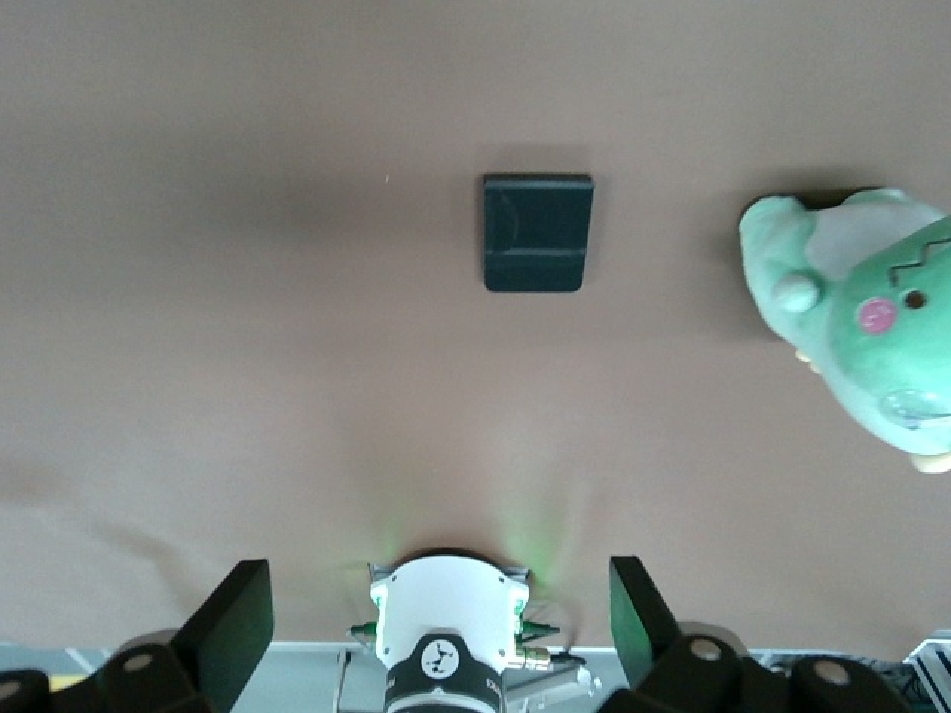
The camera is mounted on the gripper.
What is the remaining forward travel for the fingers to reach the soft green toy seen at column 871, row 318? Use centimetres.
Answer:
11.8 centimetres
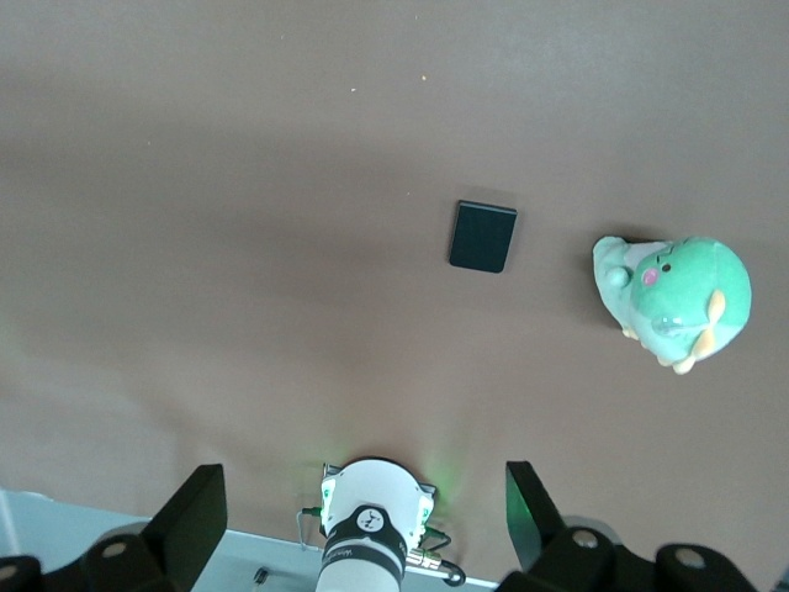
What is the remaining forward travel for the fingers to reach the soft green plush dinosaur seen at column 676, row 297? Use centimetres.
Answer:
28.2 centimetres
